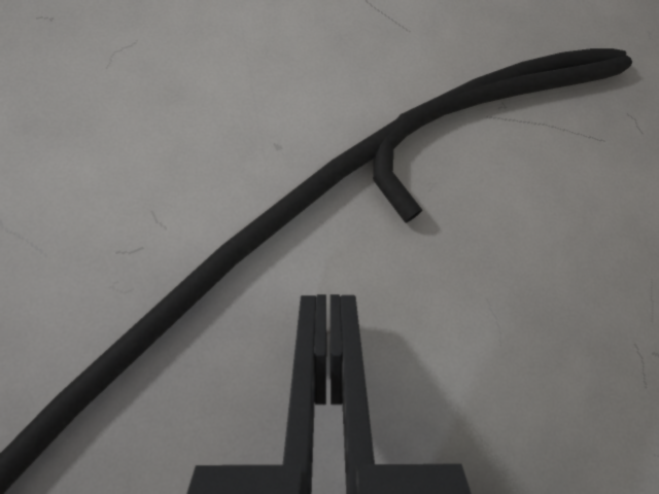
how far apart the surface at (417, 76) and the surface at (36, 178)
Measure in millimetres.
Answer:
The distance is about 112 mm.
Estimate the distance between the camera and the surface at (553, 472). Measure in millimetres.
Answer:
About 121 mm from the camera.
Is the surface at (635, 127) nearer than 240 mm to the camera or not? Reply YES or NO.
Answer:
YES
